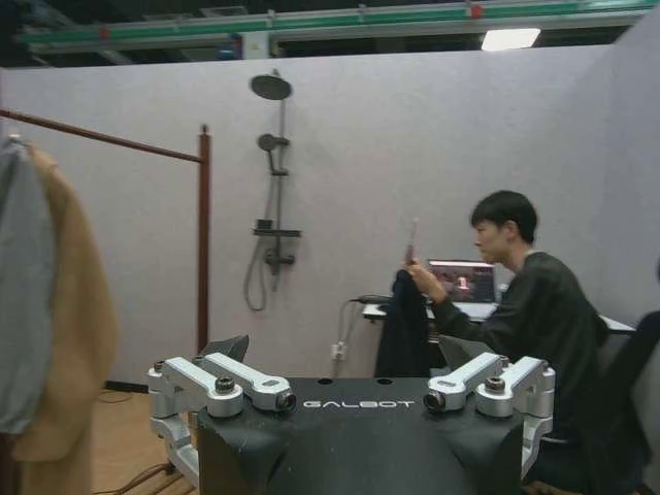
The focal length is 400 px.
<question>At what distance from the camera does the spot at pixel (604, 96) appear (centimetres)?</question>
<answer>220.0 cm</answer>
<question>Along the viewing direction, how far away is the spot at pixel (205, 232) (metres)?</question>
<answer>1.702 m</answer>
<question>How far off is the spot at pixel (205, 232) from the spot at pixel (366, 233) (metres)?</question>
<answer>1.066 m</answer>
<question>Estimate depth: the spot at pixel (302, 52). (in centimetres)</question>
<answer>474.9 cm</answer>
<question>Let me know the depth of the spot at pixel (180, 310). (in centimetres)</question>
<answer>268.7 cm</answer>
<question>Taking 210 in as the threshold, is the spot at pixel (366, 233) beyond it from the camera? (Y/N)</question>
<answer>N</answer>
